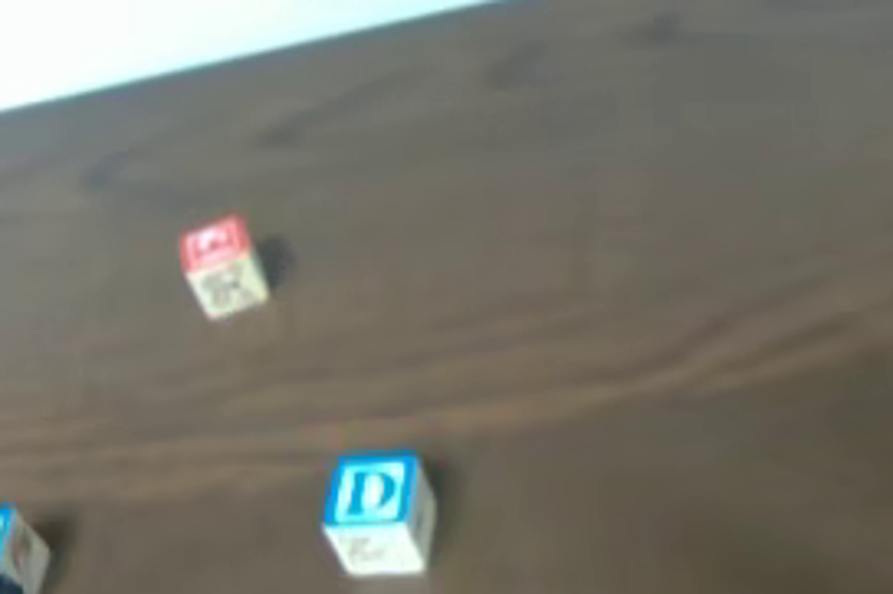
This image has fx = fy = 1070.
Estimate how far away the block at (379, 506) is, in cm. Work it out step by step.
Actual span ≈ 4.1 cm
Edges: (379, 454), (379, 572)
Apparent span = 572 - 454 = 118 px
Depth = focal length · actual span / apparent span = 1070 · 4.1 / 118 = 37.2 cm
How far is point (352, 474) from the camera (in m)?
0.376
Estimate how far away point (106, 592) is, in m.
0.393
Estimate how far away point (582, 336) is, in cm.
44.7
